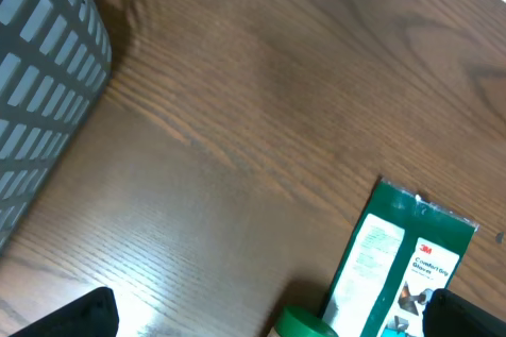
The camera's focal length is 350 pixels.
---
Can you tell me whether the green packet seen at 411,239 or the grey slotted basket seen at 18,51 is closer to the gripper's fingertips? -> The grey slotted basket
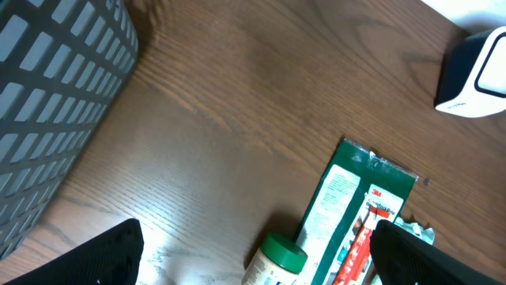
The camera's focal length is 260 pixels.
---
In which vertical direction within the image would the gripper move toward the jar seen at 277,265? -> Down
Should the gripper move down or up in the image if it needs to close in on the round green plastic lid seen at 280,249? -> Down
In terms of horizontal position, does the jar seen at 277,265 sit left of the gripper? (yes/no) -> No
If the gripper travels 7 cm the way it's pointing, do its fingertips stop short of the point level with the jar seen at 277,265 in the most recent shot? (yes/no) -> Yes
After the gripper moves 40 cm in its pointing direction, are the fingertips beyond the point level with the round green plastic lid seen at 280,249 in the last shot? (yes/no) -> Yes
